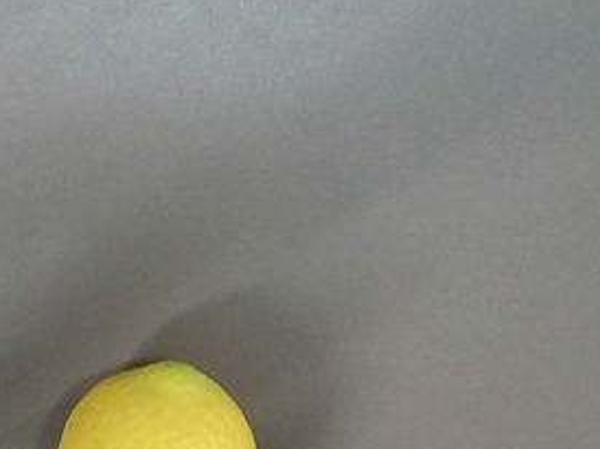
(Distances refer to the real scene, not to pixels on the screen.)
* **est. distance the spot at pixel [121, 274] to the spot at pixel [9, 325]:** 4.1 centimeters.
* **the spot at pixel [480, 436] depth value:** 31.0 centimeters.
* **3D distance between the spot at pixel [20, 233] and the spot at pixel [268, 257]:** 8.2 centimeters.
* **the spot at pixel [9, 325] camera distance:** 27.2 centimeters.
* **the spot at pixel [268, 257] z-depth:** 28.5 centimeters.
* **Euclidean the spot at pixel [75, 220]–the spot at pixel [480, 436]:** 16.2 centimeters.
* **distance camera to the spot at pixel [20, 233]:** 26.8 centimeters.
